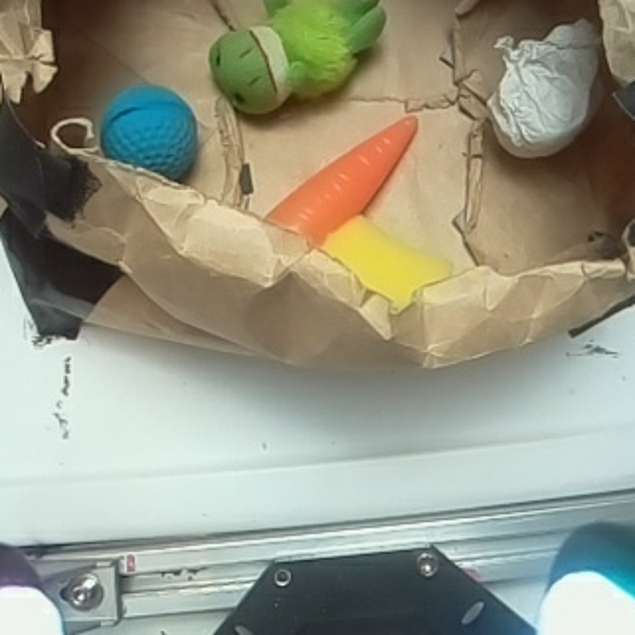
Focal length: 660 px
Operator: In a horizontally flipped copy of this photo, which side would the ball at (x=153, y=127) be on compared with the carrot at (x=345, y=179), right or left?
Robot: right
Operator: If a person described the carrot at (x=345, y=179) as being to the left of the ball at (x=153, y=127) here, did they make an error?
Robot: yes
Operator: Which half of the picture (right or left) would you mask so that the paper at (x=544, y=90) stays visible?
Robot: left
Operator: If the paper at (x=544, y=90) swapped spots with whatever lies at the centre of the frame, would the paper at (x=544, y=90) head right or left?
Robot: left
